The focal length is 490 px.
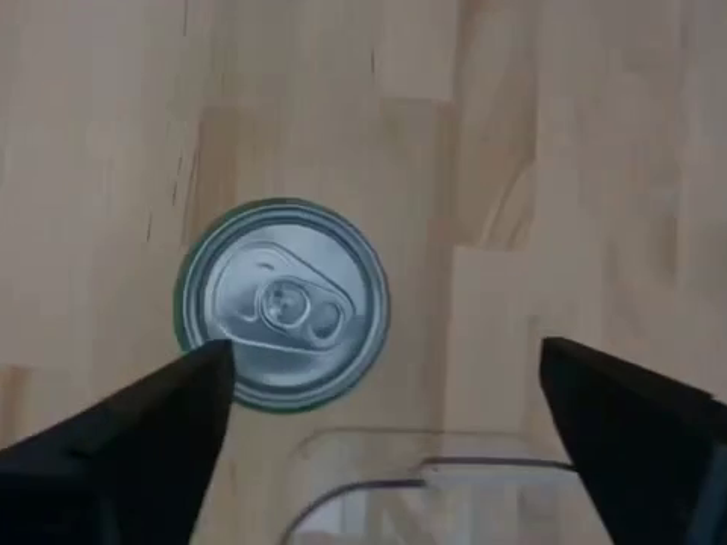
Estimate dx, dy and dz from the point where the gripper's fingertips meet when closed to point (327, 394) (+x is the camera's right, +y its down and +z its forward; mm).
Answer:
(-14, 13, 24)

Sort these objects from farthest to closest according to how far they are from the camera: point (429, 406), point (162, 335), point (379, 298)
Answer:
point (429, 406)
point (162, 335)
point (379, 298)

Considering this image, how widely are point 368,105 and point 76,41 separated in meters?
0.153

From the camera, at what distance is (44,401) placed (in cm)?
22.5

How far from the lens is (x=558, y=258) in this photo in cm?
28.3

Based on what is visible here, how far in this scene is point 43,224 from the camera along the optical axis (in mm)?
231

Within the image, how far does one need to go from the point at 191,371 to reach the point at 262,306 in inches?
1.84

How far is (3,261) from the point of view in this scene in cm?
22.6

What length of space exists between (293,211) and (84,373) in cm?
16.3

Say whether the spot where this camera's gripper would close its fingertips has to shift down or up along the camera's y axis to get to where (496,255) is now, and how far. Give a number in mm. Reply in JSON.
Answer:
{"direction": "up", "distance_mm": 30}

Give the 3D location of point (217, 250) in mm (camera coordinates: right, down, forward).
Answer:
(-39, -6, 130)

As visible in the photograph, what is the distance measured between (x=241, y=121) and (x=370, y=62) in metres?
0.078

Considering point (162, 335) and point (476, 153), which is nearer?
point (162, 335)

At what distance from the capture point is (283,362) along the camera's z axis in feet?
0.427

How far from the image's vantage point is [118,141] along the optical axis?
24.1 centimetres

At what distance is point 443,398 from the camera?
26.4cm

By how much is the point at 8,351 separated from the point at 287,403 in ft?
0.577

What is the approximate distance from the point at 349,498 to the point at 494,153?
202 mm

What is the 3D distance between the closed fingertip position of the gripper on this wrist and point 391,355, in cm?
15.3

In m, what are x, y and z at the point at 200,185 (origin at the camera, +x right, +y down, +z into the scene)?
(-0.083, -0.044, 0.247)

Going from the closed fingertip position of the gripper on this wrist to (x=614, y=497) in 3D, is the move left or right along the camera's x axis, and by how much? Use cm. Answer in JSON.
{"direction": "right", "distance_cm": 3.8}

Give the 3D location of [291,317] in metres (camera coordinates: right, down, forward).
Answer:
(-0.019, 0.012, 0.131)

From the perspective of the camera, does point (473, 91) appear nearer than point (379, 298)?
No

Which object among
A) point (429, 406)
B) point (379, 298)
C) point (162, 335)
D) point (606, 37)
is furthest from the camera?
point (606, 37)

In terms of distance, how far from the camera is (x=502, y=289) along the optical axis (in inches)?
10.83

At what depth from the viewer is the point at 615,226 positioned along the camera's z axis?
0.292 metres

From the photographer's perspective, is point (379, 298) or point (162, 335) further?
point (162, 335)
